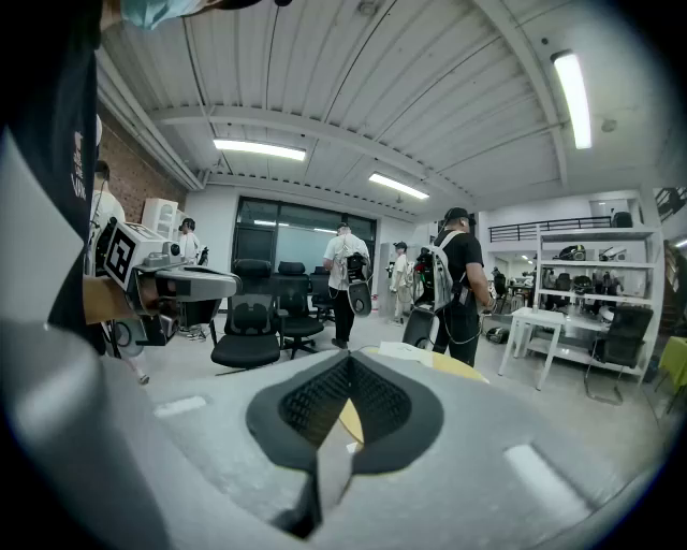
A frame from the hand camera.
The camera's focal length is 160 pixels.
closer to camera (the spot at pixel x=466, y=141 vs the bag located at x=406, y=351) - The bag located at x=406, y=351.
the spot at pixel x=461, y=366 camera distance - 0.58 m.
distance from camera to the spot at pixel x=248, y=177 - 2.91 m.
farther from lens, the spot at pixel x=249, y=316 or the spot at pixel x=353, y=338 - The spot at pixel x=353, y=338.
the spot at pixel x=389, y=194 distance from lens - 3.53 m.
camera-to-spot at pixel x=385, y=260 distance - 3.90 m.
